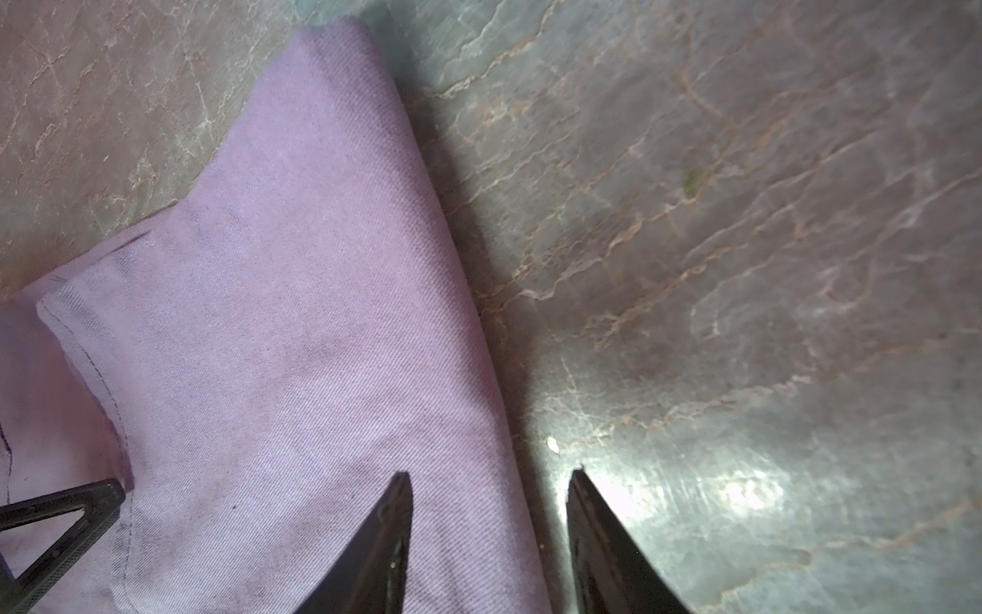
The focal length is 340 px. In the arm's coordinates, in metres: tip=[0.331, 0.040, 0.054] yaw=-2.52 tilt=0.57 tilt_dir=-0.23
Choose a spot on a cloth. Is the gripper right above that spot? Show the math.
Cloth: pixel (271, 340)
Spot straight below the gripper: (531, 434)
Error right in the image ≈ -0.119 m
Error up in the image ≈ 0.030 m
Image right, in the arm's axes = (cos(yaw), sin(yaw)) = (cos(-2.52), sin(-2.52)) = (-0.813, -0.582)
Image up, in the arm's axes = (-sin(yaw), cos(yaw)) = (0.582, -0.813)
Move = error right × image right + error up × image up = -0.119 × (-0.813, -0.582) + 0.030 × (0.582, -0.813) = (0.114, 0.045) m
Goal = tip + move = (0.331, 0.040) + (0.114, 0.045) = (0.445, 0.085) m
Length of the move = √(0.114² + 0.045²) = 0.123 m
Lined up (within 0.02 m)? 0.123 ≥ 0.02, so no
